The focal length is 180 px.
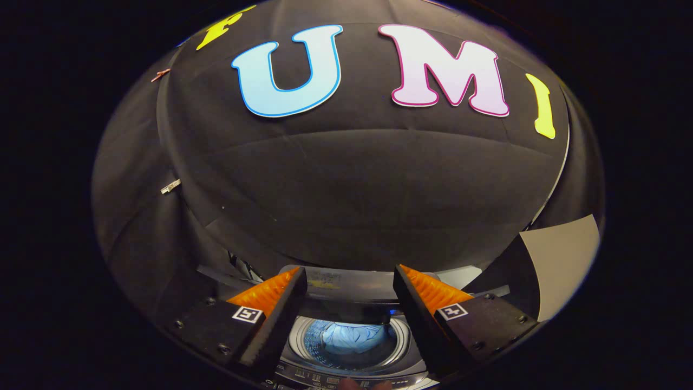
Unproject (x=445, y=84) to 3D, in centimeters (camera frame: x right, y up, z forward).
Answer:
(22.8, 32.7, 28.6)

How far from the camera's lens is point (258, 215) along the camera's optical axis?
637 millimetres

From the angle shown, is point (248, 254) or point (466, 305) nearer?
point (466, 305)

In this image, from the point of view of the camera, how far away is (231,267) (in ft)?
2.84

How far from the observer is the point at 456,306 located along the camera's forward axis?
0.215 feet

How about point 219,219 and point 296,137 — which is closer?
point 296,137

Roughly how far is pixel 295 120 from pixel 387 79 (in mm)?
256

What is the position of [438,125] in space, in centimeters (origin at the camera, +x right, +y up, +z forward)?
(21.7, 21.7, 36.3)

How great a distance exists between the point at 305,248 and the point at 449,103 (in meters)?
0.81

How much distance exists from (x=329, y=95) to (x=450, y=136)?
320mm

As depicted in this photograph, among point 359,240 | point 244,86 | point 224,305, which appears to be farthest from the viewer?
point 359,240

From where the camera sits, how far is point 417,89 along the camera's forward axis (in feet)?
1.03

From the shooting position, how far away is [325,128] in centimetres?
40.0

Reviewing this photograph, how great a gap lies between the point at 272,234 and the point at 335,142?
539mm

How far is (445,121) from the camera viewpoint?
35.3 cm

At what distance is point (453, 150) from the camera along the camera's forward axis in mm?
395

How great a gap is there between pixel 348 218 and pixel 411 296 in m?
0.50

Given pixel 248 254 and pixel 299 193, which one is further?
pixel 248 254

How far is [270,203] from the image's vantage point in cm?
58.3

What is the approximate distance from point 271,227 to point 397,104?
0.66 m

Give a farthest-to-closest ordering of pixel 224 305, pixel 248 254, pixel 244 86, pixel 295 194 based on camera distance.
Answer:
1. pixel 248 254
2. pixel 295 194
3. pixel 244 86
4. pixel 224 305

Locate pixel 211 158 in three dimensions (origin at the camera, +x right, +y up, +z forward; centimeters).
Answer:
(-49.9, 17.8, 47.0)

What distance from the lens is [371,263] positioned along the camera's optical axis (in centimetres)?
79.3
